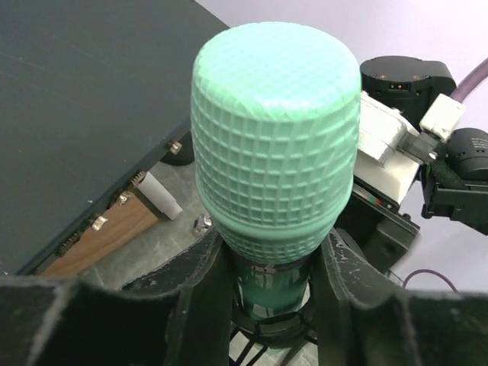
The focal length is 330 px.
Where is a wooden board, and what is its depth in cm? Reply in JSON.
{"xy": [132, 217], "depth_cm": 51.3}
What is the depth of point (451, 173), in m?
0.256
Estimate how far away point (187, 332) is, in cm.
6.7
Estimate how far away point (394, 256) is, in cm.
19.2
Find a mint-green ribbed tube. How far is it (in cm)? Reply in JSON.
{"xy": [275, 80], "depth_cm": 6.5}
